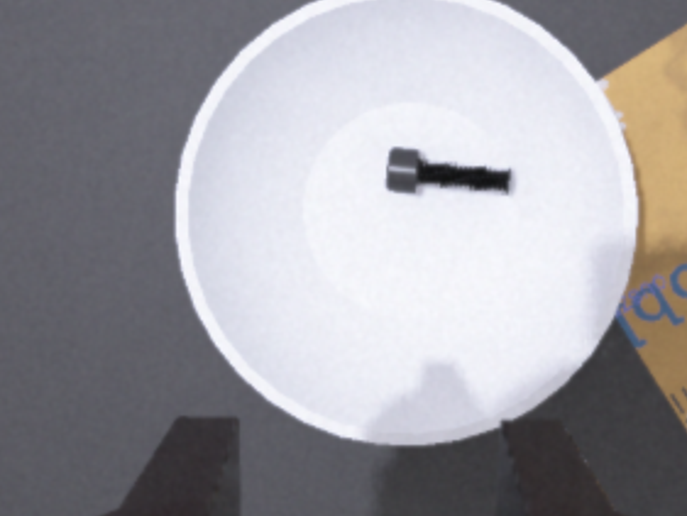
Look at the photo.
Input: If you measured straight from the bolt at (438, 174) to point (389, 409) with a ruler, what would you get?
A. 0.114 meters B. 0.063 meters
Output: B
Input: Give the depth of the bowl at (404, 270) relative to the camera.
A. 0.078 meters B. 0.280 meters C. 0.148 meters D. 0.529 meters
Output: B
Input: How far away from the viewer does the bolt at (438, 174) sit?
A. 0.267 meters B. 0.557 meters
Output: A
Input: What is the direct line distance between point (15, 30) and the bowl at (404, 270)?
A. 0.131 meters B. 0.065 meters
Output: A
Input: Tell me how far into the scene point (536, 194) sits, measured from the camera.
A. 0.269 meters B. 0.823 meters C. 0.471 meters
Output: A
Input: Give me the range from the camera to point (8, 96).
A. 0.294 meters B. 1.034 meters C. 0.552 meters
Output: A
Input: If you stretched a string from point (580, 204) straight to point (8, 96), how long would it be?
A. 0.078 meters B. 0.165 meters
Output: B
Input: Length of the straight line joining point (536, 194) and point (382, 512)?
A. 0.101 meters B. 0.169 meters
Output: A
